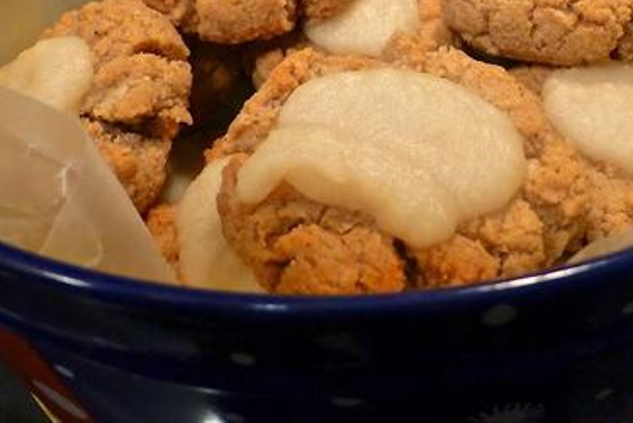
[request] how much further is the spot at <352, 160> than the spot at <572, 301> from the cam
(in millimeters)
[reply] 37 millimeters
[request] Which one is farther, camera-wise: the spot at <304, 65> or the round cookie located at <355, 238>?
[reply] The spot at <304, 65>
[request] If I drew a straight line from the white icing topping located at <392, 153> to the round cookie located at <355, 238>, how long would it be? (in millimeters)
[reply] 16 millimeters
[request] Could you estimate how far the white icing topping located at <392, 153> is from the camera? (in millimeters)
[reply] 270 millimeters
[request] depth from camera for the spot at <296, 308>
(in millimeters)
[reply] 221 millimeters
